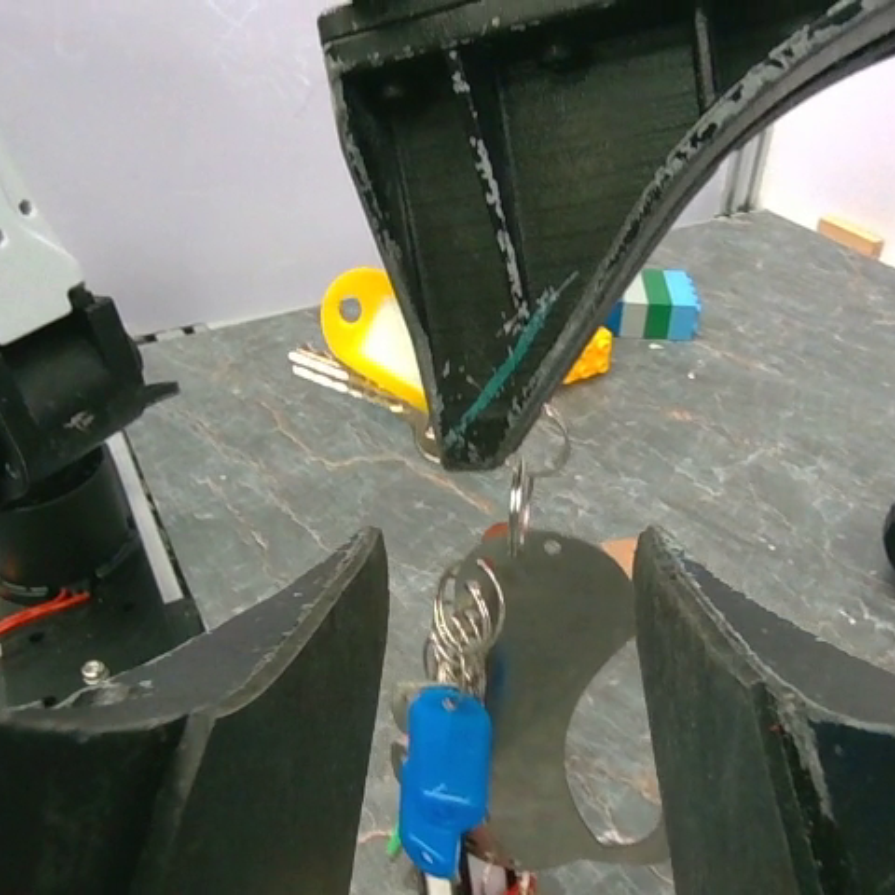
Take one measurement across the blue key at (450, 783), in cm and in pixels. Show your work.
Physical size ≈ 2.4 cm
Edge pixels: (401, 778), (488, 787)
Size in the image = √((488 - 401)² + (787 - 778)²) = 87 px
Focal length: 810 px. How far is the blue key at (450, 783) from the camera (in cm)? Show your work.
Depth = focal length · physical size / size in the image = 810 · 2.4 / 87 = 22.3 cm
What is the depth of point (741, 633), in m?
0.093
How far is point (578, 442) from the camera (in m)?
0.527
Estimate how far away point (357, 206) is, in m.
0.719
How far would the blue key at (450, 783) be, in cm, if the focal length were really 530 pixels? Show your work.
Depth = focal length · physical size / size in the image = 530 · 2.4 / 87 = 14.6 cm
